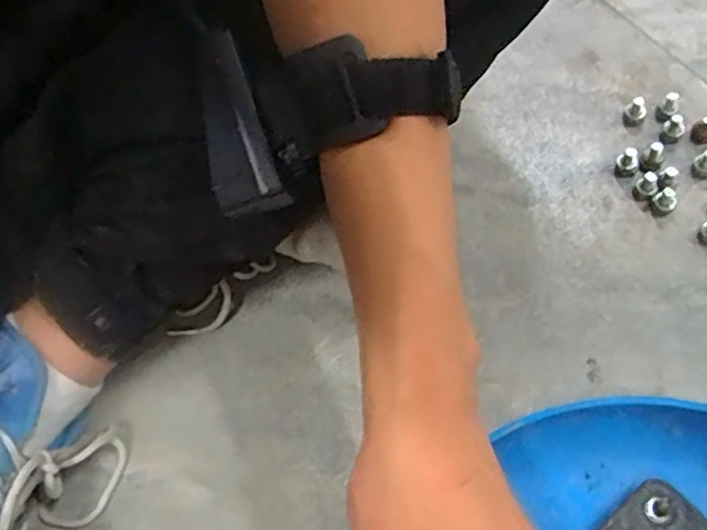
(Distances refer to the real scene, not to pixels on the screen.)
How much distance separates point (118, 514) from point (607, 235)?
32.0cm

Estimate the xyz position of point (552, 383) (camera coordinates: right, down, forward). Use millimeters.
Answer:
(111, 66, 343)

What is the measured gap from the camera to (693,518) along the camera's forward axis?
0.28 metres

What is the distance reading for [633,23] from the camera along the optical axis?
0.47 meters

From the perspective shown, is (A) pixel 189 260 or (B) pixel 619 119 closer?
(A) pixel 189 260

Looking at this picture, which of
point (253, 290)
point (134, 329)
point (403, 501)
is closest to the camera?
point (403, 501)

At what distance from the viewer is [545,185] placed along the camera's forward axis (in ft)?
1.34

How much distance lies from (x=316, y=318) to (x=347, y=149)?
0.17 meters

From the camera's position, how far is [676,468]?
29.9cm

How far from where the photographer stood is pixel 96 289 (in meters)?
0.32

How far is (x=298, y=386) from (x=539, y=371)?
13.6cm

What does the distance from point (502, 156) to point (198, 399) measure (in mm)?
249

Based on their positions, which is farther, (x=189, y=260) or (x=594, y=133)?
(x=594, y=133)

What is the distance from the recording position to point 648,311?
1.161 ft

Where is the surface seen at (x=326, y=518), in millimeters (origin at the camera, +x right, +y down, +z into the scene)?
(-13, 130, 325)

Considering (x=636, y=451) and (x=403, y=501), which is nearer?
(x=403, y=501)

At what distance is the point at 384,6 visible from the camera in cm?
22.8

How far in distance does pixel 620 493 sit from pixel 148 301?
0.836ft

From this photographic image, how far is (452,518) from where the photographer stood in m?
0.21

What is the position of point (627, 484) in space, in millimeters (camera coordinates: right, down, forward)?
(137, 110, 305)

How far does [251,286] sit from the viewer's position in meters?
0.40

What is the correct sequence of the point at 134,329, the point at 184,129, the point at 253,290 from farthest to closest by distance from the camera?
the point at 253,290, the point at 134,329, the point at 184,129

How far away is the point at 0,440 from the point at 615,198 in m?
0.37
